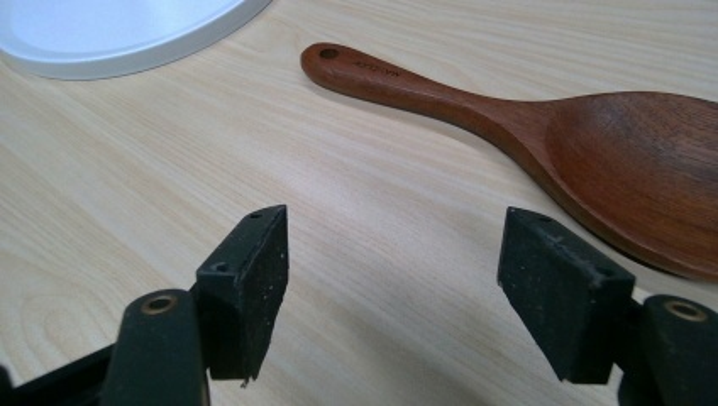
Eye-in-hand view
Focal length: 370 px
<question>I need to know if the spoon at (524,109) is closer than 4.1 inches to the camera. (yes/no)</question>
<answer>no</answer>
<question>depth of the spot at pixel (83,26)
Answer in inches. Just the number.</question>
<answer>9.2</answer>
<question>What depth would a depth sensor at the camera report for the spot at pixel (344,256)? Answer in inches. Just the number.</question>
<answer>5.4</answer>
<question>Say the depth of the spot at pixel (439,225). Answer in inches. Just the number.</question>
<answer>5.5</answer>
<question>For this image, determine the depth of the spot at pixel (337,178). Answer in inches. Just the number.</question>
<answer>6.2</answer>
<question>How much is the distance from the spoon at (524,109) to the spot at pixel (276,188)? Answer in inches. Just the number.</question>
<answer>4.3</answer>
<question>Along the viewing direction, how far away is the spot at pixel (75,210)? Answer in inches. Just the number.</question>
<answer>6.5</answer>
